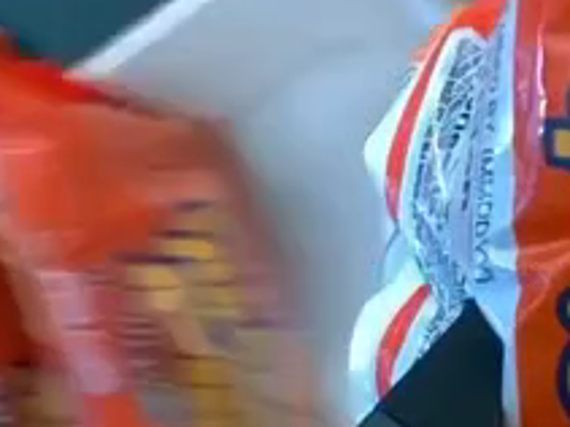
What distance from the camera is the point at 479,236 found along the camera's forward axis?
0.260ft

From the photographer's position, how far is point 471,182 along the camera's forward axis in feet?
0.273

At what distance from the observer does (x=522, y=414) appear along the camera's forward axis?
70 millimetres

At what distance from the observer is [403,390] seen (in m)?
0.078

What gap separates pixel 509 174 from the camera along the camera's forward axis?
2.88 inches

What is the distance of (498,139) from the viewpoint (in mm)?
76

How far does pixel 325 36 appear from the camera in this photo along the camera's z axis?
31.4 cm

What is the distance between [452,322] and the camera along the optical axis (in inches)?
3.66
